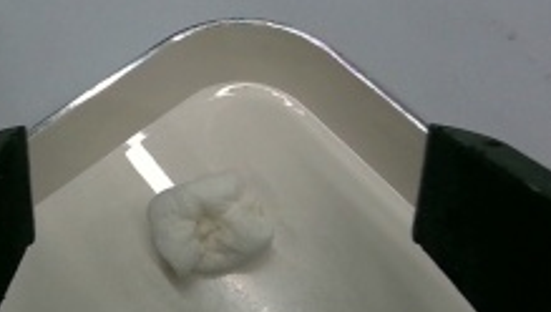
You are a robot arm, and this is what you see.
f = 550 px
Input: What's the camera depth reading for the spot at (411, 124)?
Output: 12.7 cm.
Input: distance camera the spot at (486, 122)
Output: 15.1 cm.
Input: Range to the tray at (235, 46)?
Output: 14.1 cm.
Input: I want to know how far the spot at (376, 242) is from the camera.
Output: 13.2 cm.
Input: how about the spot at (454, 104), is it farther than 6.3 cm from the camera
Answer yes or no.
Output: Yes.
